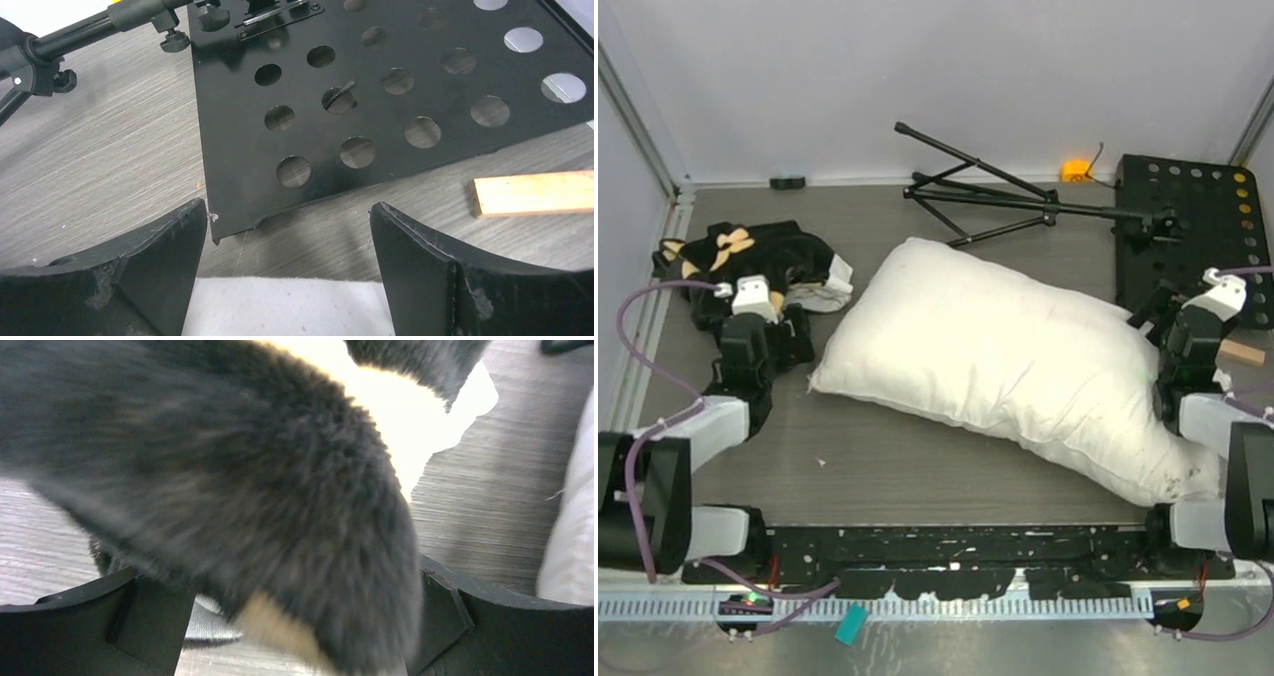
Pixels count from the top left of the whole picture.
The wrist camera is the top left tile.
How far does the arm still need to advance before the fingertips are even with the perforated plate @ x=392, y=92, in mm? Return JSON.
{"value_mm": 105}
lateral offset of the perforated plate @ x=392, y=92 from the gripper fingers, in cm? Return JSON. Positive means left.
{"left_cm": -7.6}
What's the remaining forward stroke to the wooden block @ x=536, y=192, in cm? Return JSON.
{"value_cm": 3.0}
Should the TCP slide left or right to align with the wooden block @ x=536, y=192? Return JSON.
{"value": "right"}
